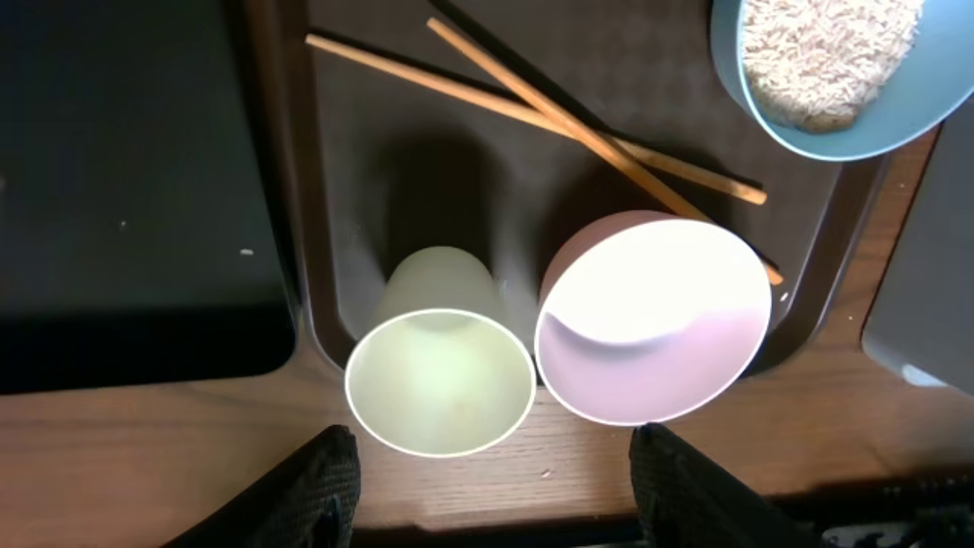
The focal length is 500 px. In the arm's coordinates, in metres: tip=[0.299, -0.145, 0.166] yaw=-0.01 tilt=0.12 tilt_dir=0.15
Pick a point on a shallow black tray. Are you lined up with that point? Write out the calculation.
Shallow black tray: at (420, 172)
Where the gripper would land: (449, 196)
Gap right in the picture ≈ -0.013 m
Gap up in the picture ≈ 0.013 m
Picture right, in the arm's axes = (cos(yaw), sin(yaw)) = (cos(-0.01), sin(-0.01)) = (1.000, -0.010)
Picture up, in the arm's axes = (-sin(yaw), cos(yaw)) = (0.010, 1.000)
Move = gap right · picture right + gap up · picture up = -0.013 · (1.000, -0.010) + 0.013 · (0.010, 1.000) = (-0.013, 0.013) m
Target = tip + move = (0.299, -0.145) + (-0.013, 0.013) = (0.286, -0.132) m
Distance to move = √((-0.013)² + 0.013²) = 0.018 m
Lined up (within 0.02 m)? 0.018 < 0.02, so yes
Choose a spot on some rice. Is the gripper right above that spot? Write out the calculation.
Rice: at (827, 46)
Where the gripper would land: (449, 196)
Gap right in the picture ≈ 0.174 m
Gap up in the picture ≈ 0.073 m
Picture right, in the arm's axes = (cos(yaw), sin(yaw)) = (cos(-0.01), sin(-0.01)) = (1.000, -0.010)
Picture up, in the arm's axes = (-sin(yaw), cos(yaw)) = (0.010, 1.000)
Move = gap right · picture right + gap up · picture up = 0.174 · (1.000, -0.010) + 0.073 · (0.010, 1.000) = (0.175, 0.071) m
Target = tip + move = (0.299, -0.145) + (0.175, 0.071) = (0.474, -0.074) m
Distance to move = √(0.175² + 0.071²) = 0.189 m
Lined up (within 0.02 m)? 0.189 ≥ 0.02, so no
